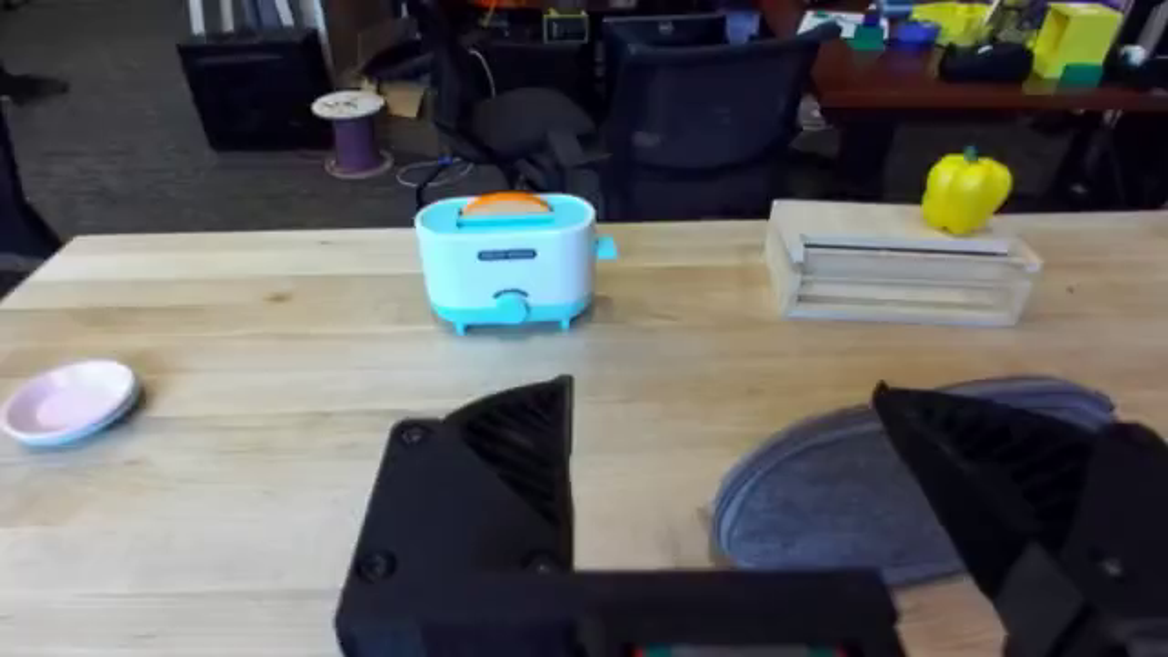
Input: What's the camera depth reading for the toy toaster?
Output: 49.3 centimeters
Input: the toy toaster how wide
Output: 10.2 centimeters
